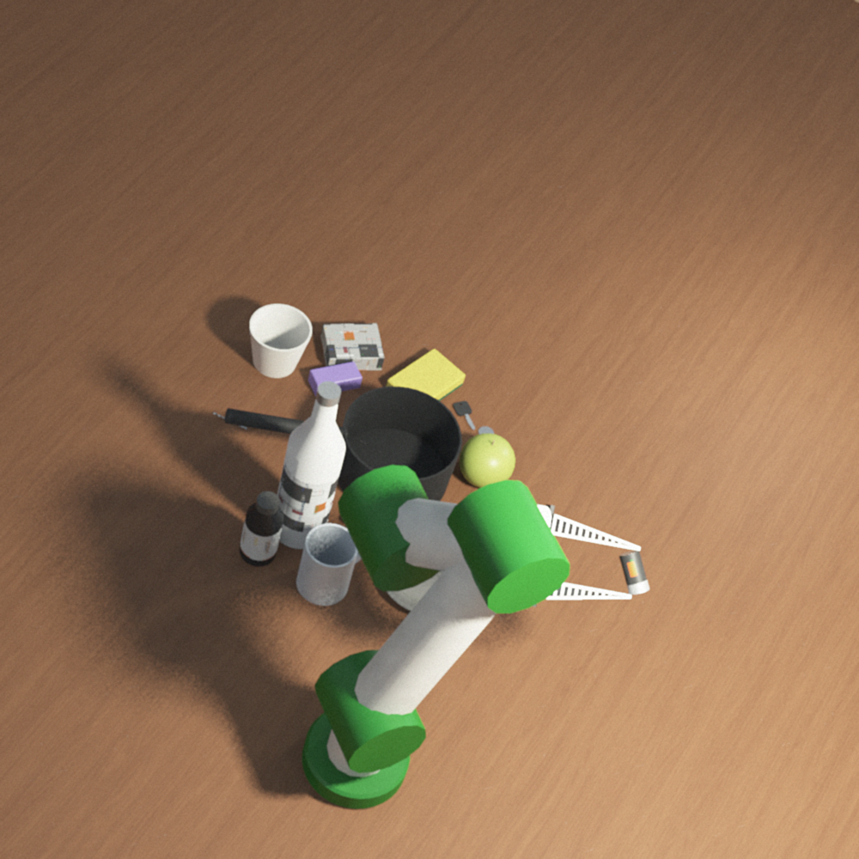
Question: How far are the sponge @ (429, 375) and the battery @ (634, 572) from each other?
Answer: 0.63m

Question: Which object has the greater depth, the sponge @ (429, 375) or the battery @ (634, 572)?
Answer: the sponge

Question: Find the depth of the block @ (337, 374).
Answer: 2.88m

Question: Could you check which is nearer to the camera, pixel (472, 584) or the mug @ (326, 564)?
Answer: pixel (472, 584)

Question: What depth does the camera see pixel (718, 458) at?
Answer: 2.95m

